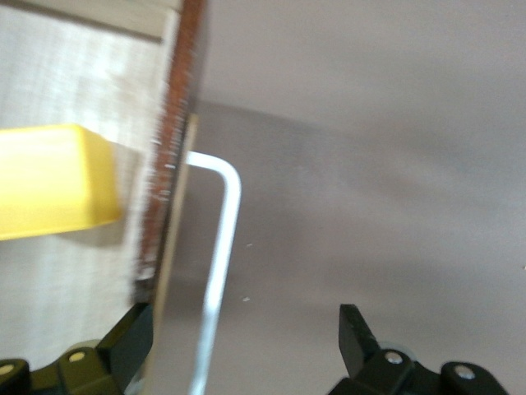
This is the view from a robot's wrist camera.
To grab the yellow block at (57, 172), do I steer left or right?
left
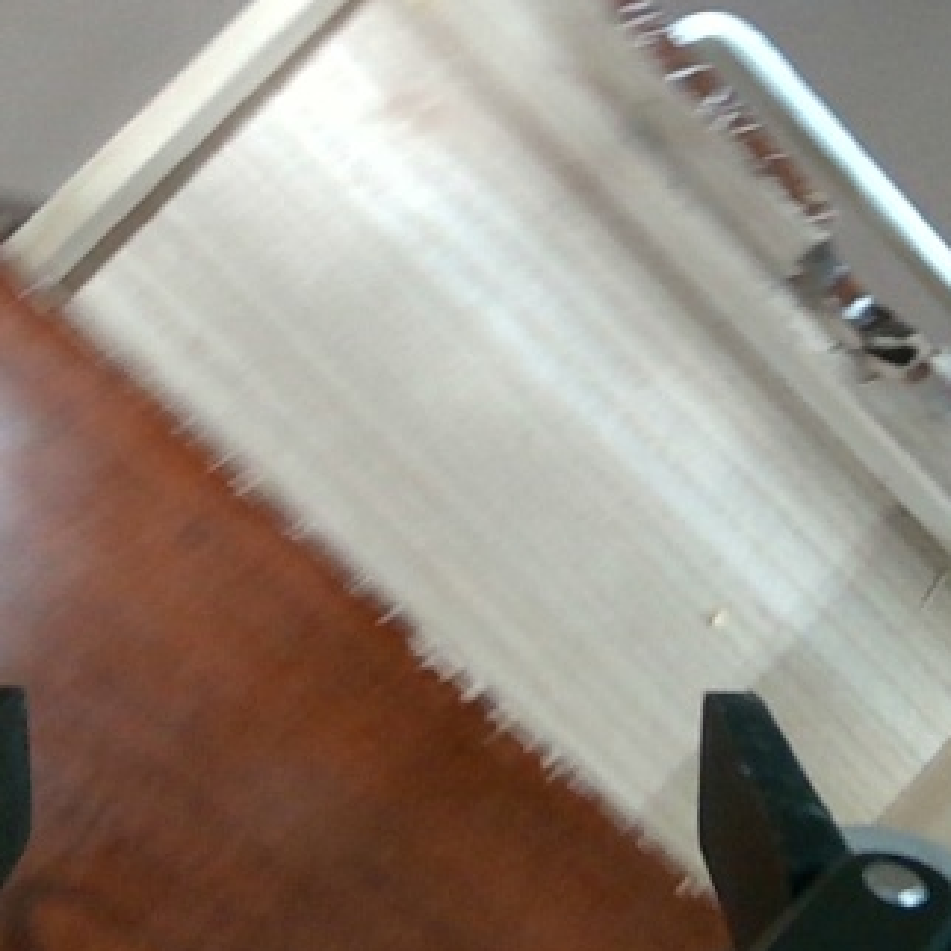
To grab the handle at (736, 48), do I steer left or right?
right
